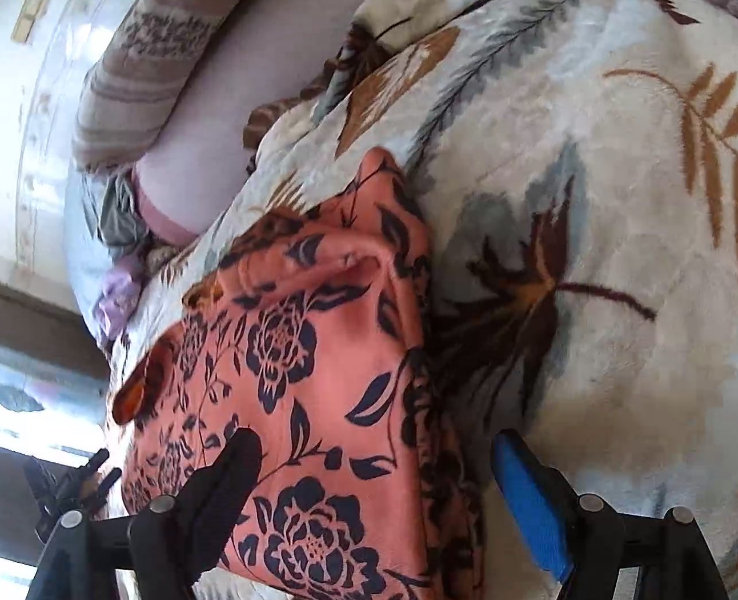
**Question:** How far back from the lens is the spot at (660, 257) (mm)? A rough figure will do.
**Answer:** 97mm

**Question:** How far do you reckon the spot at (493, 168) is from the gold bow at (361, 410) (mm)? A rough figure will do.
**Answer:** No gold bow visible

